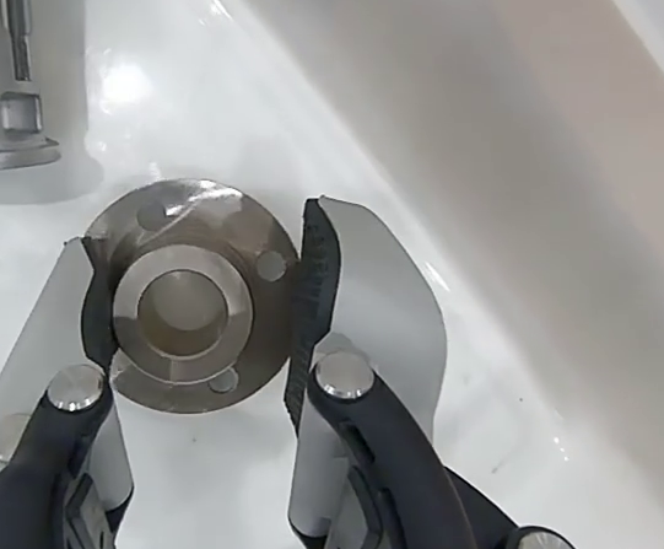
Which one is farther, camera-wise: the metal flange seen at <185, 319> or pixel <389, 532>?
That would be the metal flange seen at <185, 319>.
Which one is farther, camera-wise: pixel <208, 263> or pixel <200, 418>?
That would be pixel <200, 418>.
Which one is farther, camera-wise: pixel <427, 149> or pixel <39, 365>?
That would be pixel <427, 149>.
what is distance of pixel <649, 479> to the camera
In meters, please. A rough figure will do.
About 0.17 m.
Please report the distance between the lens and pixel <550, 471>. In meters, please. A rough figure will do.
That's 0.17 m.
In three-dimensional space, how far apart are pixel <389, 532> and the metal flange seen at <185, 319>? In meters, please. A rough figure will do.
Approximately 0.06 m.
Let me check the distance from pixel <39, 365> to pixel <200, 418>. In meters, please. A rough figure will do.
About 0.06 m.
